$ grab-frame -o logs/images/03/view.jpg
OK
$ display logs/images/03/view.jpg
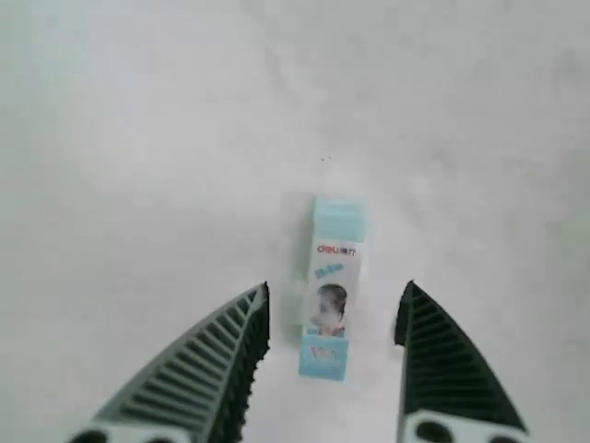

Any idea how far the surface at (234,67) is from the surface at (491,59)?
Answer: 7.4 cm
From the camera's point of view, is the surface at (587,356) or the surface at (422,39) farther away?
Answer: the surface at (587,356)
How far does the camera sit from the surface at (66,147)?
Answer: 13.6 cm
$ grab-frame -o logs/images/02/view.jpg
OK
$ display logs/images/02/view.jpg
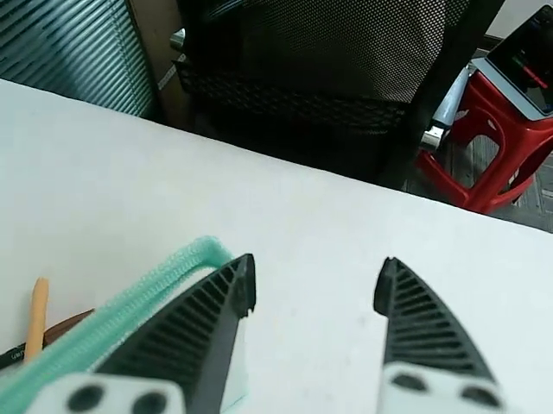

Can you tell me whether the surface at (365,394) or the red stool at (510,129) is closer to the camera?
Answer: the surface at (365,394)
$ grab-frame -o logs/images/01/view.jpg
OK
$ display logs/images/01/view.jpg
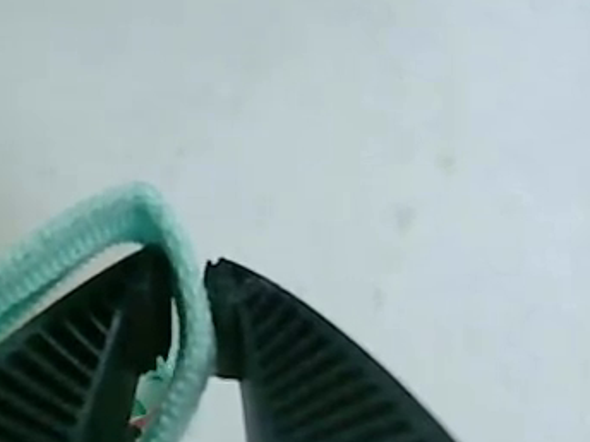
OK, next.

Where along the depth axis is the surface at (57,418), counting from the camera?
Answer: 9.5 cm
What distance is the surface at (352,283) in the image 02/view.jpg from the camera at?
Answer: 36.5 cm
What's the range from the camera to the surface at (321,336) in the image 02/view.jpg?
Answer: 34.0 cm
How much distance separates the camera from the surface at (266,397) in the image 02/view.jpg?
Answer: 31.0 cm
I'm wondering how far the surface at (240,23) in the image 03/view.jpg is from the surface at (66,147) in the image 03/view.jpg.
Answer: 6.8 cm
